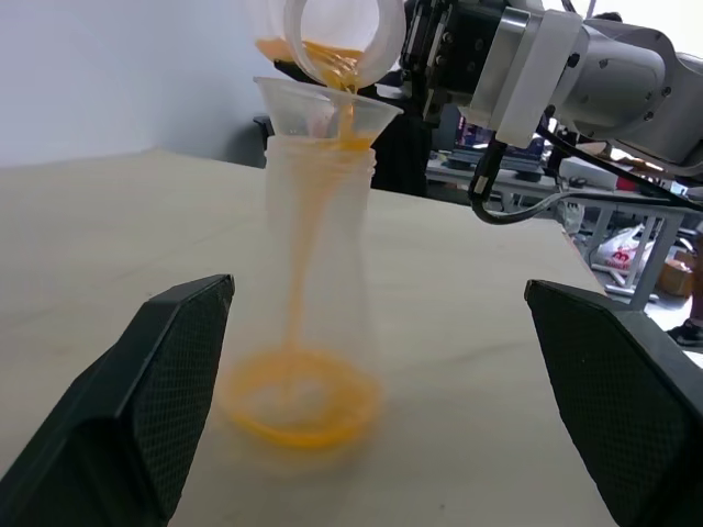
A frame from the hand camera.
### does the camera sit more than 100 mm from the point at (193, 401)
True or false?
False

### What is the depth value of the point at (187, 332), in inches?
Close to 2.9 in.

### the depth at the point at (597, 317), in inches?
Maybe 2.9 in.

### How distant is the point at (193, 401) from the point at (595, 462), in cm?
My estimate is 6.9 cm.

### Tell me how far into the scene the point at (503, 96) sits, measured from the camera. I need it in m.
That's 0.187 m.

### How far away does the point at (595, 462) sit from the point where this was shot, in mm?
It's roughly 72 mm from the lens.

